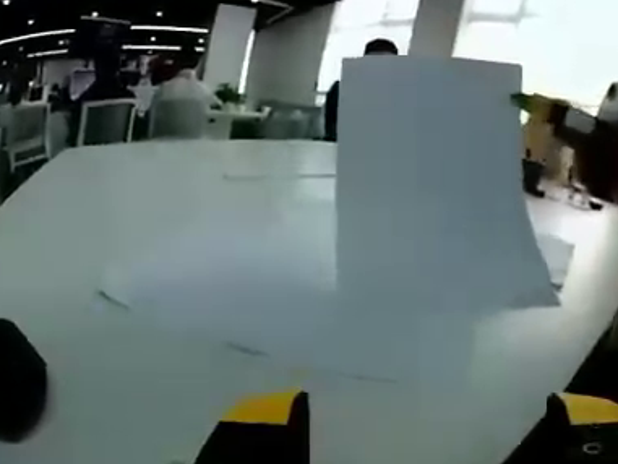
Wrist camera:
Give me the depth of pixel (453, 424).
A: 29cm
B: 14cm
B
Given 900cm, is pixel (236, 68) nearer the camera than that?
A: Yes
B: No
A
Estimate the true distance between pixel (341, 388) and pixel (352, 283).
A: 36cm
B: 21cm
C: 61cm
D: 12cm
D
Camera distance of pixel (352, 283)?
A: 29cm
B: 20cm
A
Who is nearer to the camera, pixel (255, 42) or pixel (341, 388)?
A: pixel (255, 42)
B: pixel (341, 388)
B
Please tell me the depth of pixel (505, 33) as seen from the camera.
A: 1156cm
B: 384cm
C: 221cm
D: 666cm
C
